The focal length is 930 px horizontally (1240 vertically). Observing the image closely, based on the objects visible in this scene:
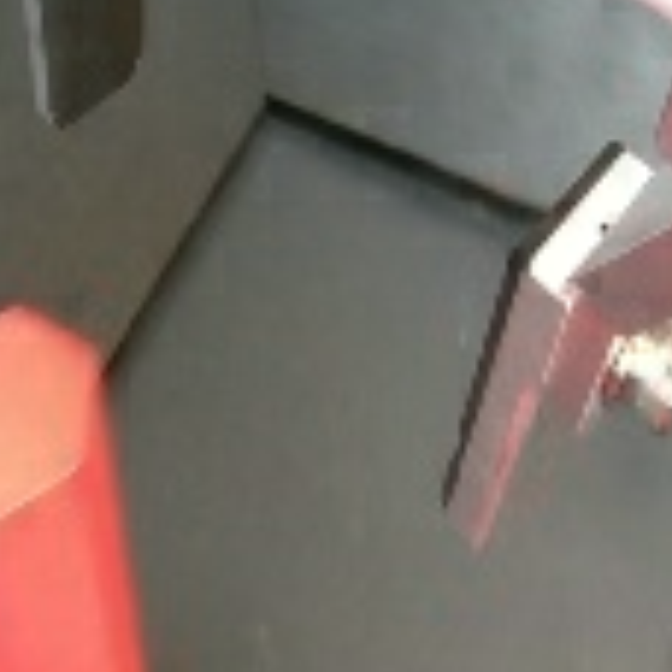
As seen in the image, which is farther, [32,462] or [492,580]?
[492,580]

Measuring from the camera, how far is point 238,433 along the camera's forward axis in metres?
0.331

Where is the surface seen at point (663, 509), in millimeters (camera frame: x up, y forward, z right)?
(-45, 327, 109)

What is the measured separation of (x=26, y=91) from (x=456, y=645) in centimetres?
20.5

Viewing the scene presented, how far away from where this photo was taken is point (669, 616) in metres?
0.306

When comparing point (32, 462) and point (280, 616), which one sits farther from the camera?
point (280, 616)

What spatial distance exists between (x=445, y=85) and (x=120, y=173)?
0.136 meters

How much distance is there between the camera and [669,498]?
32.9cm

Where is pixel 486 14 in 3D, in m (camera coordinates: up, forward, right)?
(0.095, 0.388, 0.058)

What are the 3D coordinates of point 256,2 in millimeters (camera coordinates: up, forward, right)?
(109, 414, -36)

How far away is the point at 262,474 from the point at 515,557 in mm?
87

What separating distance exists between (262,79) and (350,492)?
0.159 metres

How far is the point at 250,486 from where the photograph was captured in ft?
1.049

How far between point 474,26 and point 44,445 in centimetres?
28.9

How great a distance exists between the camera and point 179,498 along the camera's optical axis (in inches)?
12.41

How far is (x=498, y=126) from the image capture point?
389 mm

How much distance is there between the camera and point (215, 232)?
38.1 cm

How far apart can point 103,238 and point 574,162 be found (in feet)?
0.606

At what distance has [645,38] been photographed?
375mm

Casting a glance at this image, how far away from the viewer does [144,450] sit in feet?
1.062
